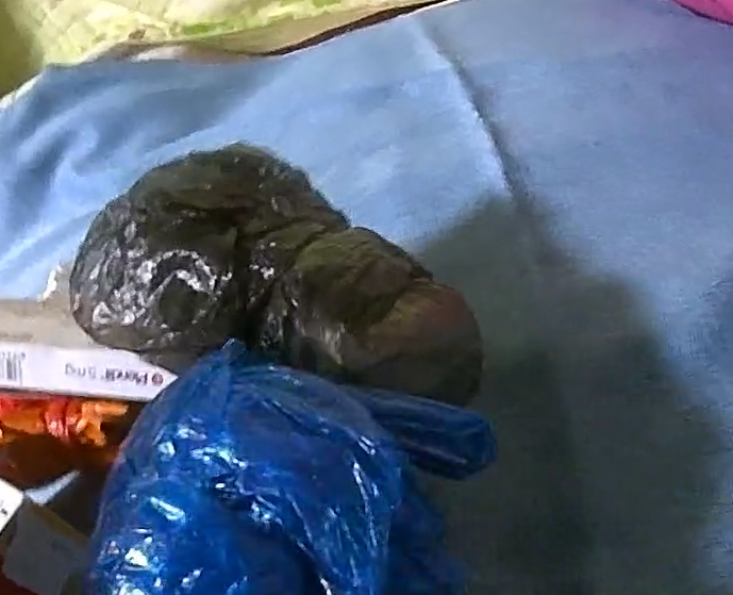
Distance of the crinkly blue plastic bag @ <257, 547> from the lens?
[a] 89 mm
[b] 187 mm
[a]
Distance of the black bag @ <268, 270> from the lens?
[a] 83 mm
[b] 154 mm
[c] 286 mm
[b]
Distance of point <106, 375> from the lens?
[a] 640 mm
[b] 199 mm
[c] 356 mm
[b]
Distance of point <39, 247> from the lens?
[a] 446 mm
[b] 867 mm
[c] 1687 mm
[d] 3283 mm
[a]
